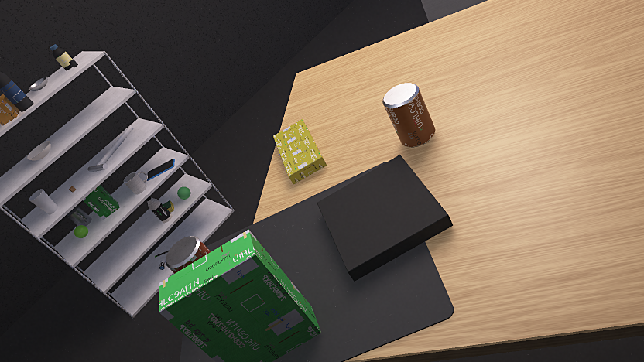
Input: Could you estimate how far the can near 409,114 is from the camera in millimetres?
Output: about 963 millimeters
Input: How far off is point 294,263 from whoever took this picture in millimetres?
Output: about 929 millimeters
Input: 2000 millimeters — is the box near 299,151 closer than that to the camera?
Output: yes
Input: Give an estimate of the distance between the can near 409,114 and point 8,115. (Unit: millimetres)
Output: about 1763 millimeters
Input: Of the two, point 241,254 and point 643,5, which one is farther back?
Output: point 643,5
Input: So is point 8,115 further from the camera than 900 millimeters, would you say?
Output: yes
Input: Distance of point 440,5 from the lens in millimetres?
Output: about 2024 millimeters
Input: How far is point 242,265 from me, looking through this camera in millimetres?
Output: about 675 millimeters
